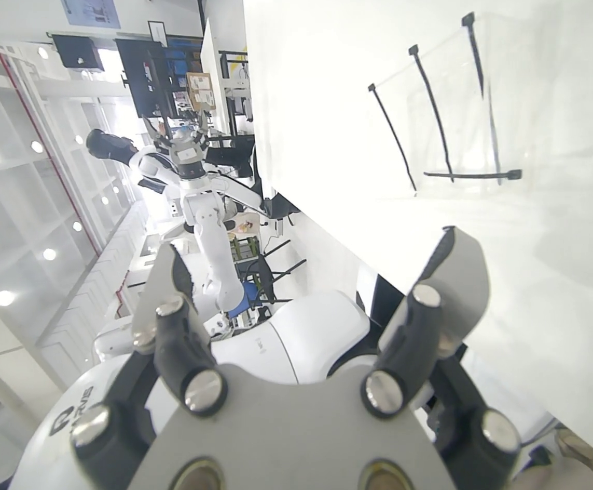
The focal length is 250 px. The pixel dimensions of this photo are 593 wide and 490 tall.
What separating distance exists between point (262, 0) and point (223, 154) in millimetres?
2121

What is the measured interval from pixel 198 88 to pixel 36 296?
547.7 cm

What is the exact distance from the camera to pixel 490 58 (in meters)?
0.143

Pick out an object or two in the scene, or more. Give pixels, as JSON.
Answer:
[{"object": "zip ties", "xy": [437, 115]}]

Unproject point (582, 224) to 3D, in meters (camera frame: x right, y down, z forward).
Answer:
(0.160, -0.012, 0.124)

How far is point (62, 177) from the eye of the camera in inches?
194.27

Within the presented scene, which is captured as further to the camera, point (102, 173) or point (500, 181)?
point (102, 173)

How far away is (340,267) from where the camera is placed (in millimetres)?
1849

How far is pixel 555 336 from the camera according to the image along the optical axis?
5.81 inches

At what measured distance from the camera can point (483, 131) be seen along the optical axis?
15.6 centimetres

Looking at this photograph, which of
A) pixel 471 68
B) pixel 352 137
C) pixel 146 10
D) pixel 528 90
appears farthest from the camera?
pixel 146 10

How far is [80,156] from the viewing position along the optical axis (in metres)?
5.134

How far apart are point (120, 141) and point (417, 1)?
194.3 cm

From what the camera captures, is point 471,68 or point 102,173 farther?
point 102,173

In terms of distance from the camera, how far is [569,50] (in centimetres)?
11.1

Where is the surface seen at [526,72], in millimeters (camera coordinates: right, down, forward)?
(138, -103, 129)

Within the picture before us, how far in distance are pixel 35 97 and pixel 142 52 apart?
2967 millimetres

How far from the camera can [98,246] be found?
569.3 cm
